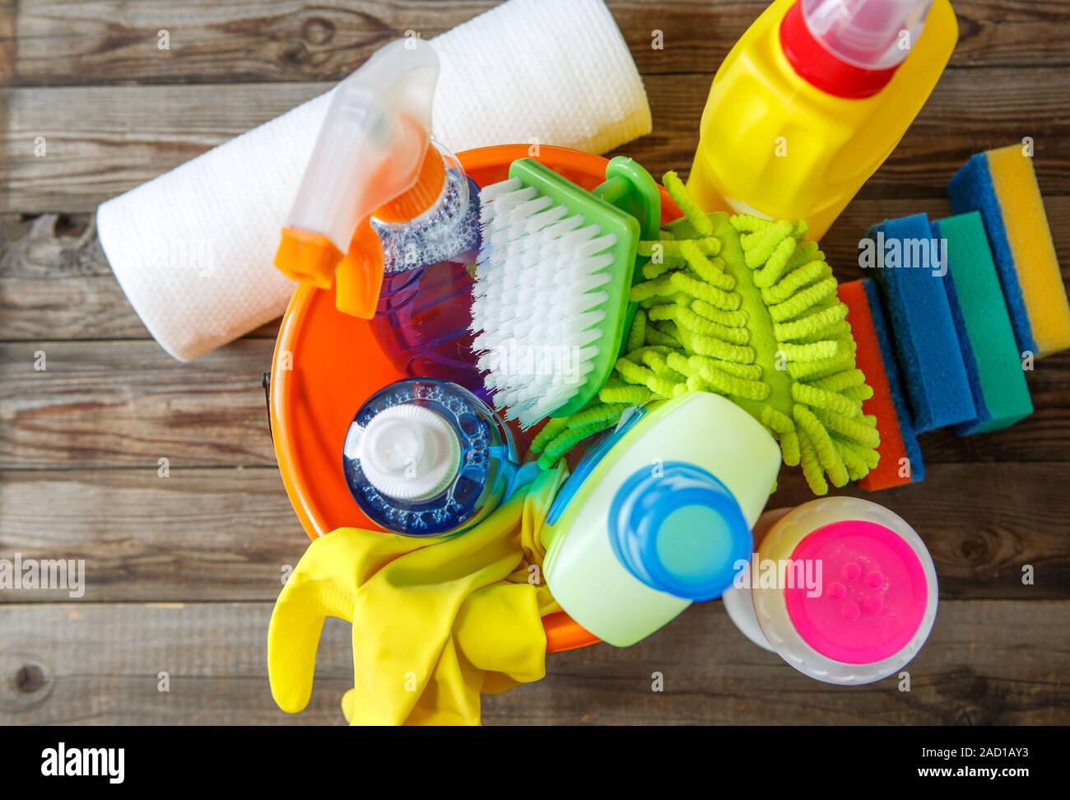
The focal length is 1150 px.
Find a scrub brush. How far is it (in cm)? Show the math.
Position in the image: (557, 282)
Endpoints: (521, 425), (611, 160)
Span in the image = √((611 − 521)² + (425 − 160)²) = 280 px
True span ≈ 14.9 cm
Depth = focal length × true span / span in the image = 1150 × 14.9 / 280 = 61.2 cm
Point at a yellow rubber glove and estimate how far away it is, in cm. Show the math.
Position in the image: (420, 616)
Endpoints: (267, 667), (539, 574)
Span in the image = √((539 − 267)² + (667 − 574)²) = 287 px
True span ≈ 16.3 cm
Depth = focal length × true span / span in the image = 1150 × 16.3 / 287 = 65.3 cm
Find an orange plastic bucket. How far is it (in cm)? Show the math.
Position in the image: (359, 371)
Endpoints: (295, 508), (513, 145)
Span in the image = √((513 − 295)² + (508 − 145)²) = 423 px
True span ≈ 26.7 cm
Depth = focal length × true span / span in the image = 1150 × 26.7 / 423 = 72.6 cm
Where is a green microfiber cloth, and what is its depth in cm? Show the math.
Position in the image: (741, 342)
Endpoints: (635, 288), (876, 422)
Span in the image = √((876 − 635)² + (422 − 288)²) = 276 px
True span ≈ 14.6 cm
Depth = focal length × true span / span in the image = 1150 × 14.6 / 276 = 60.8 cm
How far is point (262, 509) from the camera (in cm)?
88.4
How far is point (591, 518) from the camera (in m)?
0.576
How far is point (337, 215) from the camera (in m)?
0.514
